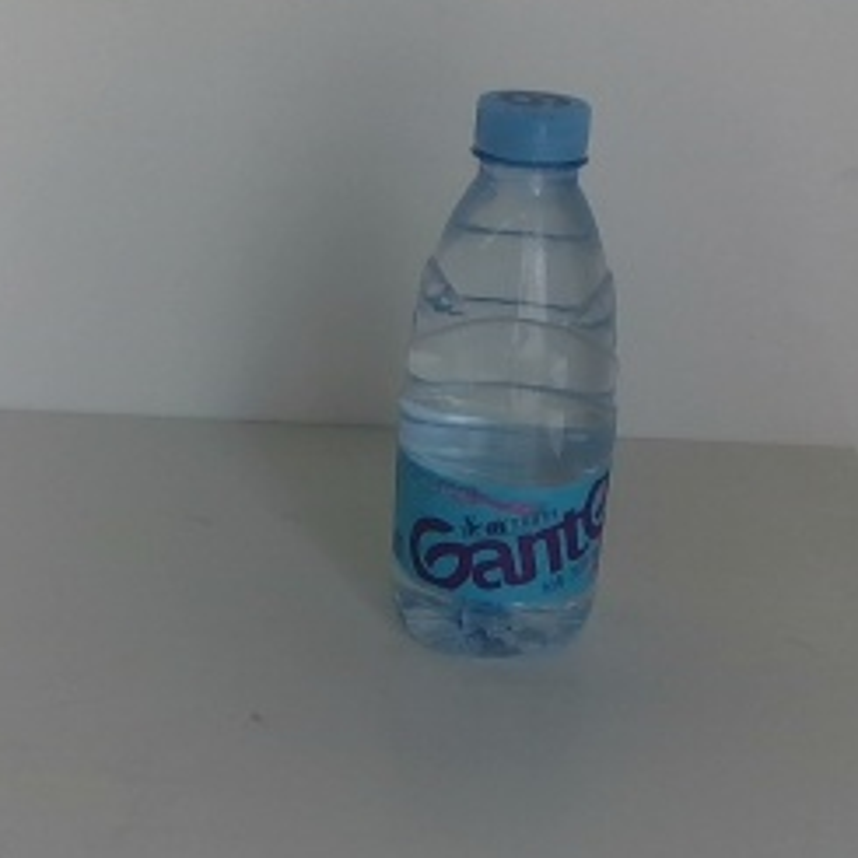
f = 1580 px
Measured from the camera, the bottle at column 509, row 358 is 470 millimeters away.
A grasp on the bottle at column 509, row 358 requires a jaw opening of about 63 millimeters.
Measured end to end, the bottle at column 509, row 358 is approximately 170 millimeters.
